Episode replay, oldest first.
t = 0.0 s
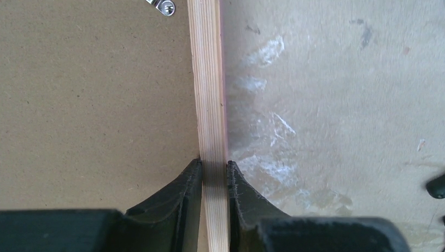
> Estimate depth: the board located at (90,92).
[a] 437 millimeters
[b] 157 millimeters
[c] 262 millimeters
b
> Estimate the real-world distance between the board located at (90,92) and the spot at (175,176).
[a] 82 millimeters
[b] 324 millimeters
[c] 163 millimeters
a
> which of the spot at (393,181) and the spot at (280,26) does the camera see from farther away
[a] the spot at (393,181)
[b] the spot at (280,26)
a
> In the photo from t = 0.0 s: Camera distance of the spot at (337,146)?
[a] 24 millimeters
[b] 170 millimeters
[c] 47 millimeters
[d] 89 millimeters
b
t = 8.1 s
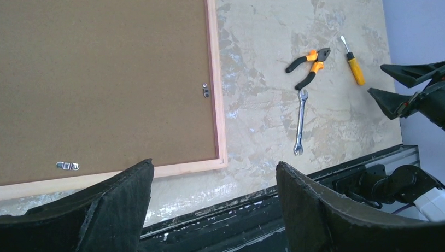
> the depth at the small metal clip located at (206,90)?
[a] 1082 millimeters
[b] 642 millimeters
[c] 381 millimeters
c
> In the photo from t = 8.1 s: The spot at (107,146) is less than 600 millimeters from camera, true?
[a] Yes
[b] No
a
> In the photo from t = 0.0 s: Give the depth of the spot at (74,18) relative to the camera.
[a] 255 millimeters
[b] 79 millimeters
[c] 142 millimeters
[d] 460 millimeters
c
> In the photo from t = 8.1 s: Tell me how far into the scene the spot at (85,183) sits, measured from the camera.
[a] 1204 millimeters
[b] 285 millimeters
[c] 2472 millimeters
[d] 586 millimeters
b
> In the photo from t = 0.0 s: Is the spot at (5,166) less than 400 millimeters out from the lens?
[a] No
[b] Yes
b
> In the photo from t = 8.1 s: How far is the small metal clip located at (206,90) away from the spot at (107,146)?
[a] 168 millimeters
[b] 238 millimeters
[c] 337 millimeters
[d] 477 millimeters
a
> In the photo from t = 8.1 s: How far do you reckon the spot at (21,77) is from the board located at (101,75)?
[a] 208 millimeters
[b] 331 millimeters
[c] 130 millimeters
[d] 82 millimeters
d
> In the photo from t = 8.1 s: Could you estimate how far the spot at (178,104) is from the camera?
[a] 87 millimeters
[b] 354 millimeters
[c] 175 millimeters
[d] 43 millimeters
b
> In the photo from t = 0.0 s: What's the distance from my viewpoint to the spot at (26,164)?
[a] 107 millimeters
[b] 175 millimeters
b
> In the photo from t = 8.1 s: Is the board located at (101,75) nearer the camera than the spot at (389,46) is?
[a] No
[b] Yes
b
